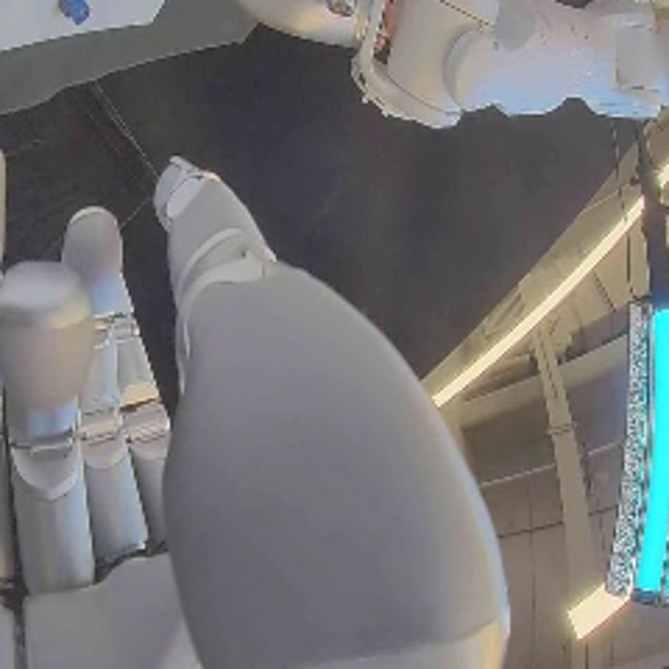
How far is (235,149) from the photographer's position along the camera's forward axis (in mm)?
1020

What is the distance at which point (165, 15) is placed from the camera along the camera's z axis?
37.2 centimetres

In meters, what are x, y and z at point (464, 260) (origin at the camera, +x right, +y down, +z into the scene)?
(0.454, -0.198, 1.290)

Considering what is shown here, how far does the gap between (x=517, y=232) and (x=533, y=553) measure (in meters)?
2.118

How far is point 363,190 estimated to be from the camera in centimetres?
113.6

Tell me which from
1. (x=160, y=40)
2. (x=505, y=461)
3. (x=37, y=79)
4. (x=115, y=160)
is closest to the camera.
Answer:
(x=37, y=79)

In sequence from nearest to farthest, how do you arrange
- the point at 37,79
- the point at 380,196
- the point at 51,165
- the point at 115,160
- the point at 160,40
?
the point at 37,79 → the point at 160,40 → the point at 51,165 → the point at 115,160 → the point at 380,196

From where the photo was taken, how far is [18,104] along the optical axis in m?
0.247

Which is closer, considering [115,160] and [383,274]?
[115,160]

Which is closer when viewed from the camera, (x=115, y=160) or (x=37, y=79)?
(x=37, y=79)

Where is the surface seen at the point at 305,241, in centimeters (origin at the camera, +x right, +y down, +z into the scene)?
(-8.7, -23.4, 116.7)

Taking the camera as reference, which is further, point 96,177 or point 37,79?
point 96,177

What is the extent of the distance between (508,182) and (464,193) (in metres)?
0.175

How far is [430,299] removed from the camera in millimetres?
1324

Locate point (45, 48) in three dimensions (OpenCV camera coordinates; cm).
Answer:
(-24.1, -21.1, 22.6)

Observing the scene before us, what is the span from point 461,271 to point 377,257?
31.3 cm

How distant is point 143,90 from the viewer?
897 mm

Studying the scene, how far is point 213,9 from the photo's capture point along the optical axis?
18.59 inches

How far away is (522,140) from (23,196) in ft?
4.834

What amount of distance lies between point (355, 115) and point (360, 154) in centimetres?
9.6

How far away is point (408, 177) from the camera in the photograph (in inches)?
44.99

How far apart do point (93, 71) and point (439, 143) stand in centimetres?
101.7

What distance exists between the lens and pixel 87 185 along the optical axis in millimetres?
814
